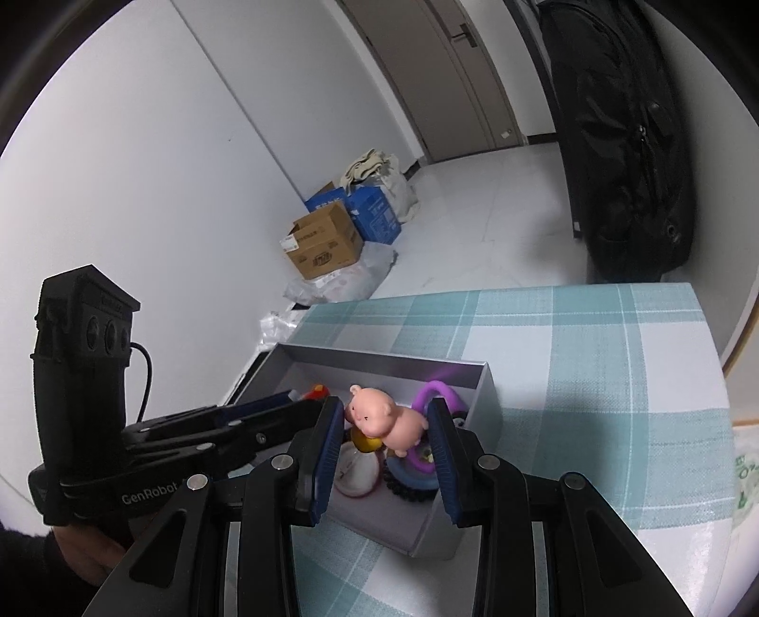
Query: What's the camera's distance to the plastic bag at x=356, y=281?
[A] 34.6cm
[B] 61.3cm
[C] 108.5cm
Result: C
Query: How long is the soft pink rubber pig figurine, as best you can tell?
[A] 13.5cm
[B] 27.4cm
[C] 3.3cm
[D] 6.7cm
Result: C
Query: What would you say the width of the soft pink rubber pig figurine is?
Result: 1.7cm
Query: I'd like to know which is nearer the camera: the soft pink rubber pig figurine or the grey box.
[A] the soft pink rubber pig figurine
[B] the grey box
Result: A
